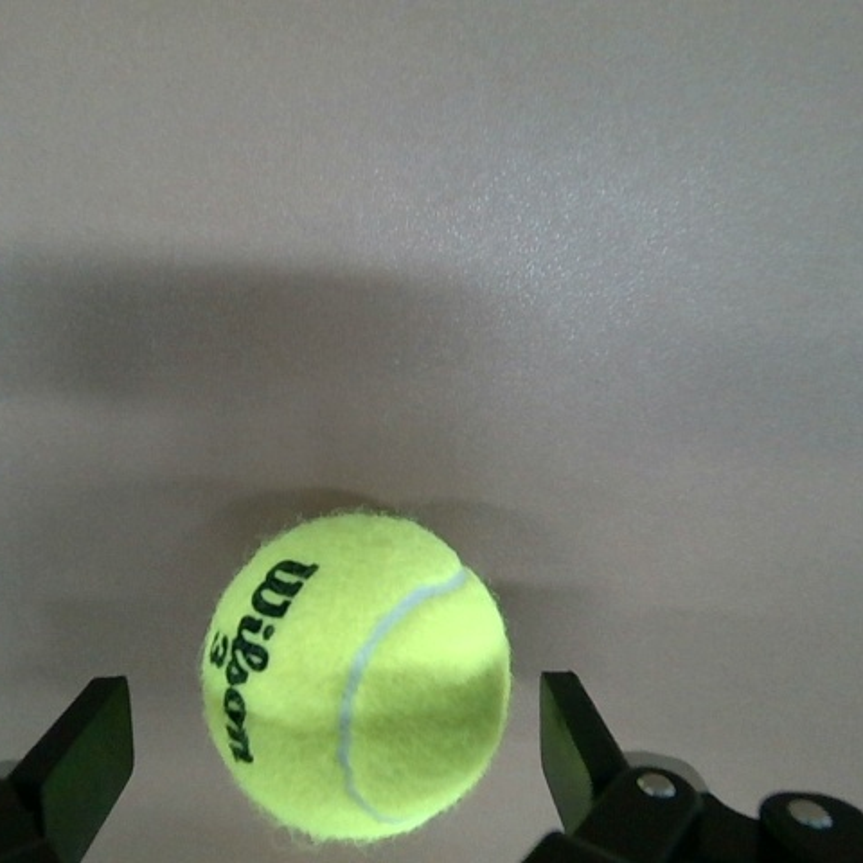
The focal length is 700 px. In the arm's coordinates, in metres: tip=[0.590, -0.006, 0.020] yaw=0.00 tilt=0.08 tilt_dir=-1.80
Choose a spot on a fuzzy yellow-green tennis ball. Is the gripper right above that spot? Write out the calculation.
Fuzzy yellow-green tennis ball: at (355, 660)
Going straight down, the gripper lands at: (336, 687)
Gap right in the picture ≈ 0.007 m
Gap up in the picture ≈ 0.025 m
Picture right, in the arm's axes = (cos(yaw), sin(yaw)) = (cos(0.00), sin(0.00)) = (1.000, 0.000)
Picture up, in the arm's axes = (-sin(yaw), cos(yaw)) = (0.000, 1.000)
Move = gap right × picture right + gap up × picture up = 0.007 × (1.000, 0.000) + 0.025 × (0.000, 1.000) = (0.007, 0.025) m
New position = tip + move = (0.590, -0.006) + (0.007, 0.025) = (0.597, 0.019) m
Distance to move = √(0.007² + 0.025²) = 0.026 m
Lined up (within 0.02 m)? 0.026 ≥ 0.02, so no
